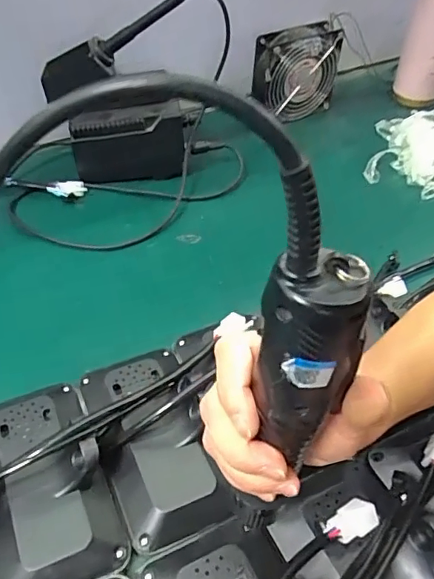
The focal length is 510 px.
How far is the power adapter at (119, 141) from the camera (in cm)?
63.9
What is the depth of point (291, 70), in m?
0.71
